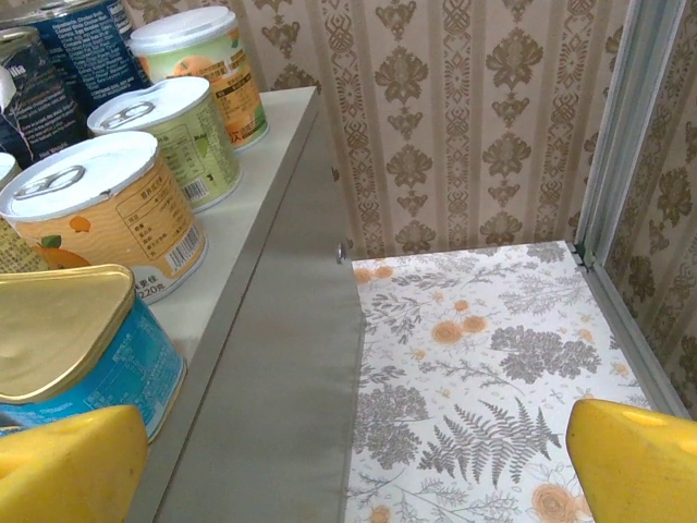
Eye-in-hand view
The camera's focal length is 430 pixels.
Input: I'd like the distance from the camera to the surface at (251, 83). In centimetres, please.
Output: The surface at (251, 83) sits about 31.7 cm away.
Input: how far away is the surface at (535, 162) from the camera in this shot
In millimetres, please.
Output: That's 625 mm.
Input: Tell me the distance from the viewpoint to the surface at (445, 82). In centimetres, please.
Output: It's 55.4 cm away.
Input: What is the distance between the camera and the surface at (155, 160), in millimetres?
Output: Approximately 196 mm.
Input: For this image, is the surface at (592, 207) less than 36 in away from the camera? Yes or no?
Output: yes
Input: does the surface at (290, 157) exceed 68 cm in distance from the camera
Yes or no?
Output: no
